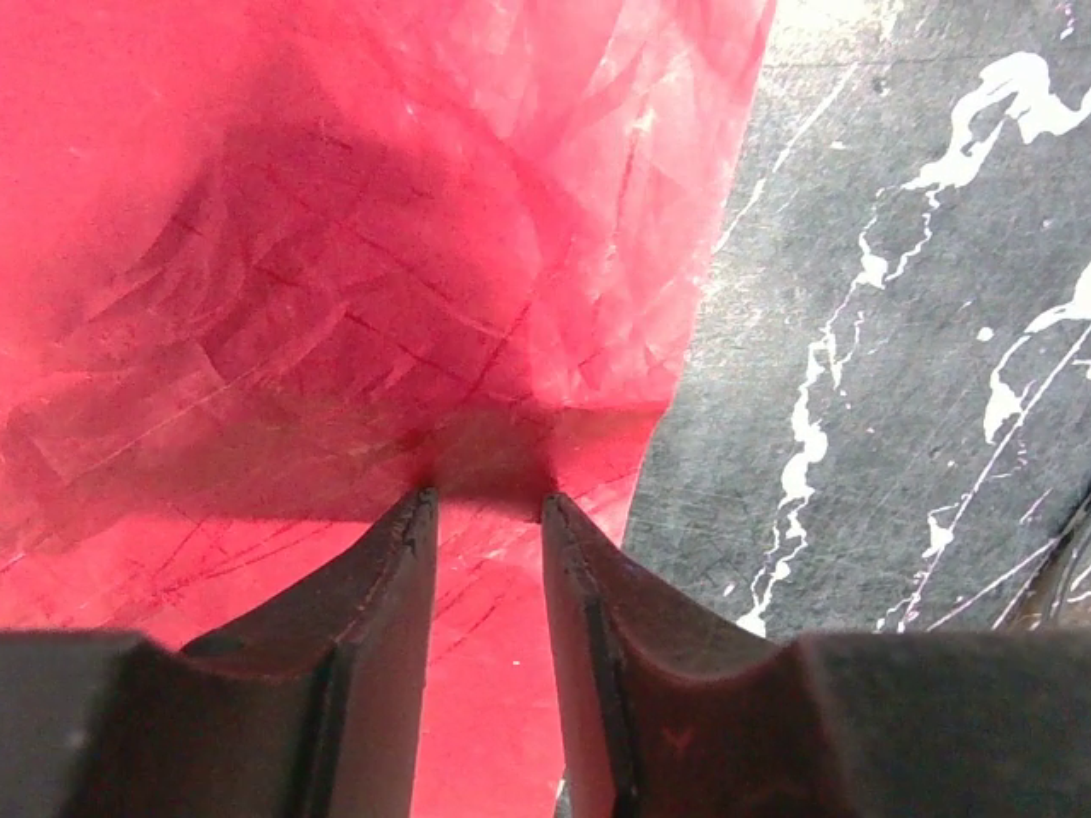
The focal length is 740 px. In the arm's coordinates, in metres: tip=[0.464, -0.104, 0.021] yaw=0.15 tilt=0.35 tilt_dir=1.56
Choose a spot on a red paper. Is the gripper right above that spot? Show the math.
Red paper: at (246, 263)
Where the gripper would land: (484, 503)
Offset right in the picture: about -0.036 m
Offset up in the picture: about 0.053 m
Picture right, in the arm's axes = (cos(yaw), sin(yaw)) = (cos(0.15), sin(0.15)) = (0.989, 0.149)
Picture up, in the arm's axes = (-sin(yaw), cos(yaw)) = (-0.149, 0.989)
Move = offset right * picture right + offset up * picture up = -0.036 * (0.989, 0.149) + 0.053 * (-0.149, 0.989) = (-0.044, 0.047) m
New position = tip + move = (0.464, -0.104) + (-0.044, 0.047) = (0.420, -0.057) m
Distance to move = sqrt((-0.044)^2 + 0.047^2) = 0.064 m
Lined up (within 0.02 m)? 0.064 >= 0.02, so no
